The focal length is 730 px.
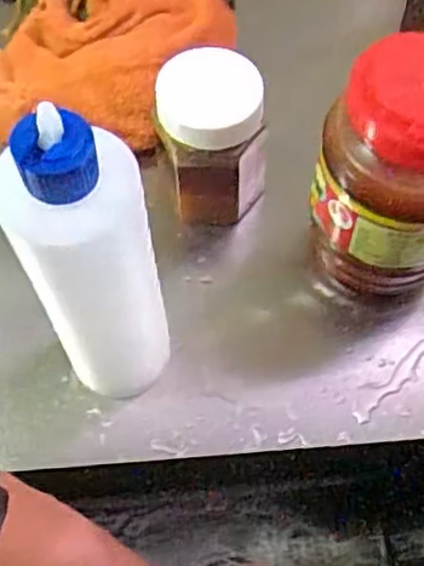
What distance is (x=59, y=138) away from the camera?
0.943 feet

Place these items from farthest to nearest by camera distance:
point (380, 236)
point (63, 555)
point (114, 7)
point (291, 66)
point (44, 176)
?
point (291, 66)
point (114, 7)
point (380, 236)
point (63, 555)
point (44, 176)

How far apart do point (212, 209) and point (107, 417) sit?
156mm

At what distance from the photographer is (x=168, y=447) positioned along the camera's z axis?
43.6cm

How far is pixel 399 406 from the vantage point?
446mm

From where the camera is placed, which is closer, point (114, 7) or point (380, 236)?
point (380, 236)

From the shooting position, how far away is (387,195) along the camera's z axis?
0.388 meters

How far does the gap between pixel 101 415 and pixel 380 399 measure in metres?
0.175

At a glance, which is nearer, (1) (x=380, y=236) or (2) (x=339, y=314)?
(1) (x=380, y=236)

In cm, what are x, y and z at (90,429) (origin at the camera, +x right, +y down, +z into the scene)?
(-7.4, 9.0, 44.8)

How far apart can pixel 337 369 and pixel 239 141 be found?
0.517 feet

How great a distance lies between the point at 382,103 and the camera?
0.371m

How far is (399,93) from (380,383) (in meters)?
0.183

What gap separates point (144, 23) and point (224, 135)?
0.509ft

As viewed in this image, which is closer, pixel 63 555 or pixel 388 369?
pixel 63 555

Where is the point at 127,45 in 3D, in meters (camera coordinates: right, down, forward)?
(-0.059, -0.169, 0.537)

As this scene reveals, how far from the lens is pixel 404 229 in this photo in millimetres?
398

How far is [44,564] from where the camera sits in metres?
0.347

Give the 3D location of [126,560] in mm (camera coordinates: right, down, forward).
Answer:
(-43, 139, 364)

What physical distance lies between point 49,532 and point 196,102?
256 mm

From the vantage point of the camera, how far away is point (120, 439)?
442mm

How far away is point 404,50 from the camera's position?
1.245 ft

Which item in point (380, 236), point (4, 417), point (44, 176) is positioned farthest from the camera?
point (4, 417)
